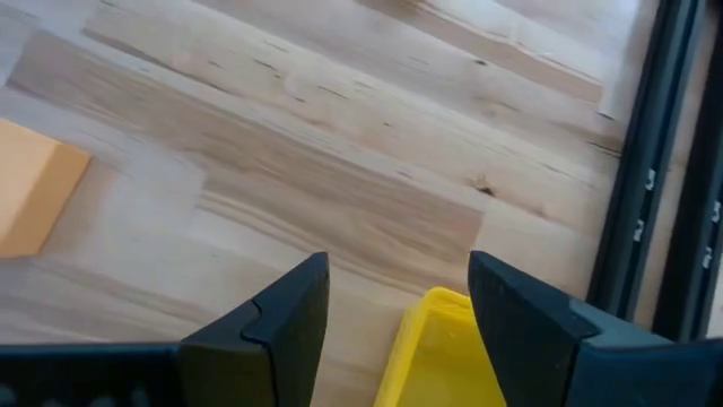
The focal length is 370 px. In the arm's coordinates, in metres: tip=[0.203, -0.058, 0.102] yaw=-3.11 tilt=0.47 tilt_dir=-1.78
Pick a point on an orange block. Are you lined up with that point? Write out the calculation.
Orange block: pixel (43, 164)
Spot straight below the gripper: (364, 253)
Error right in the image: about -0.162 m
Error up in the image: about 0.044 m
Image right, in the arm's axes = (cos(yaw), sin(yaw)) = (cos(-3.11), sin(-3.11)) = (-1.000, -0.032)
Image up, in the arm's axes = (-sin(yaw), cos(yaw)) = (0.032, -1.000)
Move = error right * image right + error up * image up = -0.162 * (-1.000, -0.032) + 0.044 * (0.032, -1.000) = (0.163, -0.039) m
Goal = tip + move = (0.203, -0.058) + (0.163, -0.039) = (0.366, -0.097) m
Distance to move = sqrt(0.163^2 + (-0.039)^2) = 0.168 m
Lined up (within 0.02 m)? 0.168 >= 0.02, so no
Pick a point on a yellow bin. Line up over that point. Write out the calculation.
Yellow bin: pixel (441, 372)
Spot straight below the gripper: (364, 253)
Error right in the image: about 0.048 m
Error up in the image: about -0.074 m
Image right, in the arm's axes = (cos(yaw), sin(yaw)) = (cos(-3.11), sin(-3.11)) = (-1.000, -0.032)
Image up, in the arm's axes = (-sin(yaw), cos(yaw)) = (0.032, -1.000)
Move = error right * image right + error up * image up = 0.048 * (-1.000, -0.032) + (-0.074) * (0.032, -1.000) = (-0.050, 0.072) m
Goal = tip + move = (0.203, -0.058) + (-0.050, 0.072) = (0.153, 0.014) m
Distance to move = sqrt((-0.050)^2 + 0.072^2) = 0.088 m
Lined up to begin with (within 0.02 m)? 0.088 >= 0.02, so no
